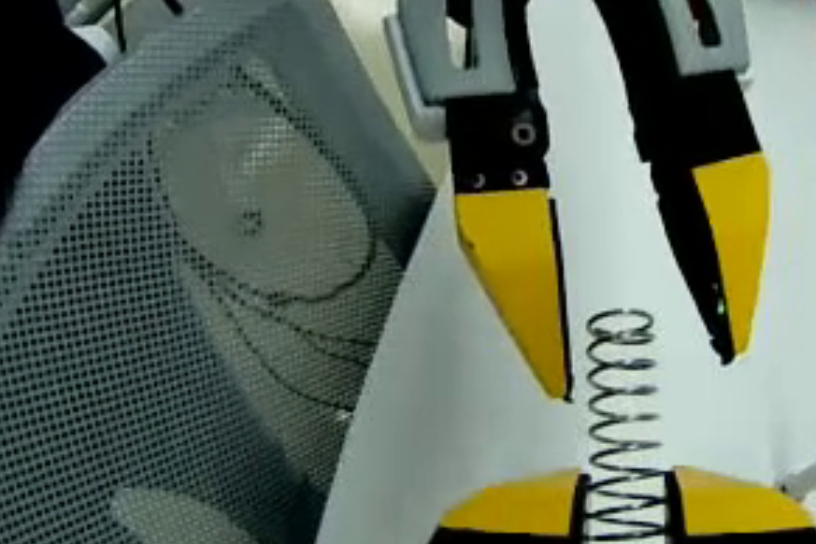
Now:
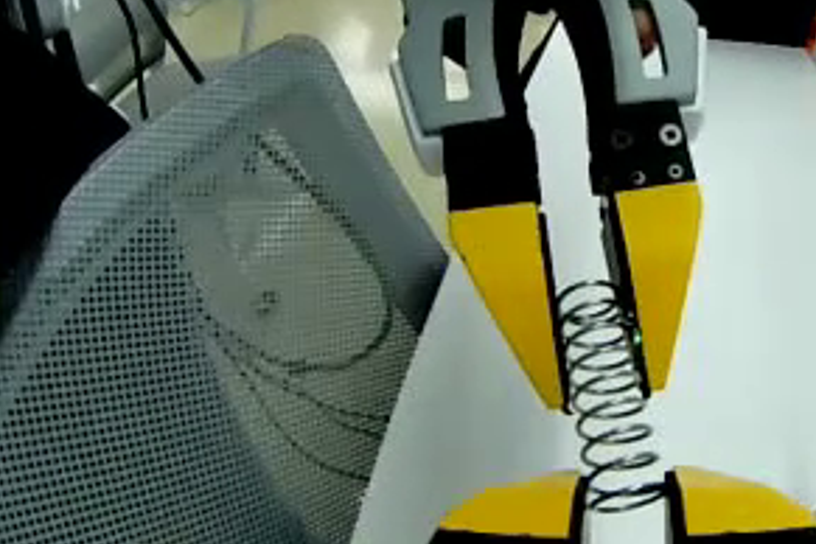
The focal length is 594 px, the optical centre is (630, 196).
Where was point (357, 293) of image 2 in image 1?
[340, 221]
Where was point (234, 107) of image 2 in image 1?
[214, 38]
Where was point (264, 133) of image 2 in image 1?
[246, 64]
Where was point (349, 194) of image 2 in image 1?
[333, 126]
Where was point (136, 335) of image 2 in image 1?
[111, 282]
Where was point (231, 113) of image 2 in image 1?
[211, 44]
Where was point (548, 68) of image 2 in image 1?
out of view
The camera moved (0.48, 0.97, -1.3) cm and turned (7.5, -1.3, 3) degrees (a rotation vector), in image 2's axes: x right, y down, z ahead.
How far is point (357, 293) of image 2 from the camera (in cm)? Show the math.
In image 1: (340, 221)
Lens distortion: too large to triangulate
Estimated depth ≈ 30.9 cm
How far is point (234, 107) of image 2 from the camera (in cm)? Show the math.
In image 1: (214, 38)
Lens distortion: too large to triangulate
Estimated depth ≈ 23.2 cm
